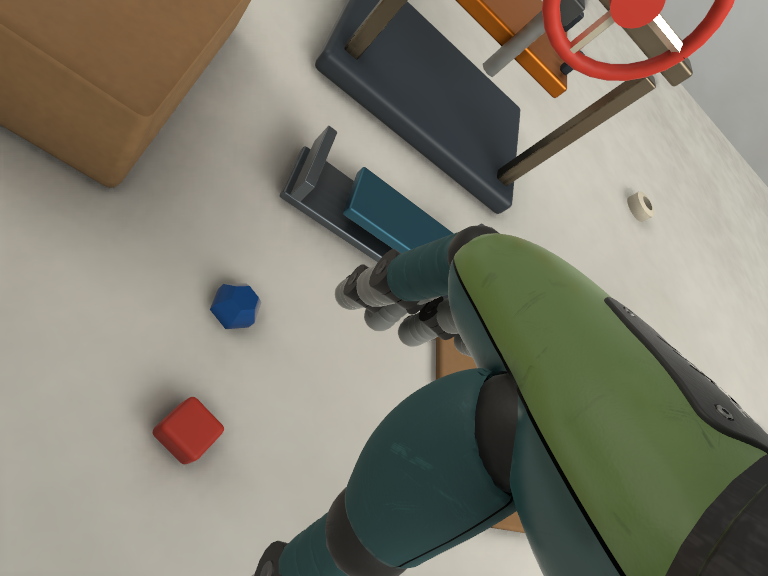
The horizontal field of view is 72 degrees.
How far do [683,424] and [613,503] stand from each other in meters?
0.017

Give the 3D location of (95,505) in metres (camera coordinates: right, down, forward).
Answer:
(-0.125, 0.094, 0.229)

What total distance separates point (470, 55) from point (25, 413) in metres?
0.562

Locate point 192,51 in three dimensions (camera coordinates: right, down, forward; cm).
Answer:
(-9.6, -11.9, 26.6)

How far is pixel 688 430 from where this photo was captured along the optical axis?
3.04 inches

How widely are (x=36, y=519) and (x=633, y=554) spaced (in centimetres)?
23.5

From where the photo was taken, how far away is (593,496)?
0.243 ft

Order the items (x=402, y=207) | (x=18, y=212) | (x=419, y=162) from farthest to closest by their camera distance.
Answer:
1. (x=419, y=162)
2. (x=402, y=207)
3. (x=18, y=212)

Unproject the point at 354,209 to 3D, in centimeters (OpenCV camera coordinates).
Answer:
(-2.0, -5.3, 35.6)

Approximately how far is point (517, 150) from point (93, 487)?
516 millimetres

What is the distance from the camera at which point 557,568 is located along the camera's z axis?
0.253 ft

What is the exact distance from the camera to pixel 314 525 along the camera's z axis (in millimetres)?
131

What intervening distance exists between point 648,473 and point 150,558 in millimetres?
233

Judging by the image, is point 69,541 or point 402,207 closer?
point 69,541

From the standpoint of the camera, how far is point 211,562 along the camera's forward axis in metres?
0.248

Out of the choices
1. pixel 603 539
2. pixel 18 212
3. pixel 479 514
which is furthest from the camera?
pixel 18 212

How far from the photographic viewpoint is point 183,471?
25.5cm

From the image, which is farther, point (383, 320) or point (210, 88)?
point (210, 88)

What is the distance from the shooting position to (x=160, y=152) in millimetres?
313

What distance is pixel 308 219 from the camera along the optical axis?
14.36 inches

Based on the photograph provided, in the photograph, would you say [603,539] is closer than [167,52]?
Yes

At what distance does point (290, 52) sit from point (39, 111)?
8.63 inches

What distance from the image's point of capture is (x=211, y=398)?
0.909 feet
